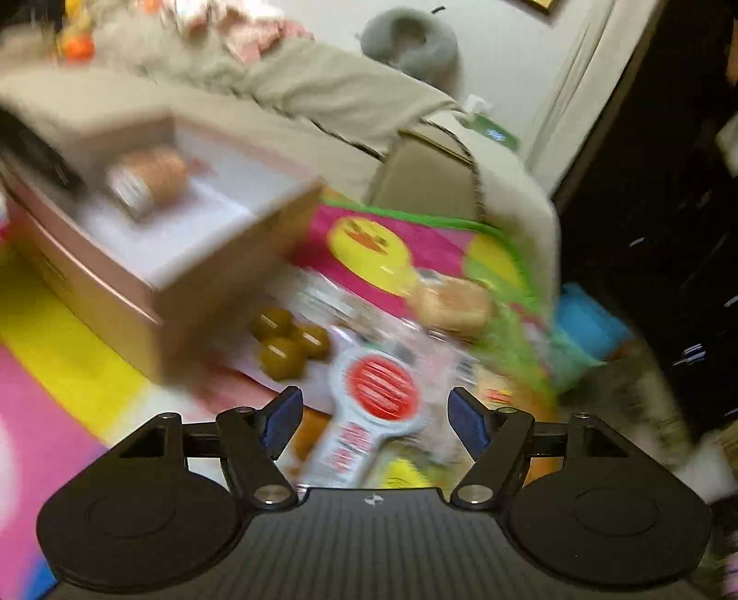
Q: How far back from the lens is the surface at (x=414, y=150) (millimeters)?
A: 404 mm.
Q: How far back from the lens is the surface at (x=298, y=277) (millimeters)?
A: 265 mm.
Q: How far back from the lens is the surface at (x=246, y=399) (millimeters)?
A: 172 mm.
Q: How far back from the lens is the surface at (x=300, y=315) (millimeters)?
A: 235 mm.
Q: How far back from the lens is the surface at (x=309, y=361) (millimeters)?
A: 205 mm.
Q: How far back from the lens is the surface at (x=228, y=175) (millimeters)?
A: 276 mm.
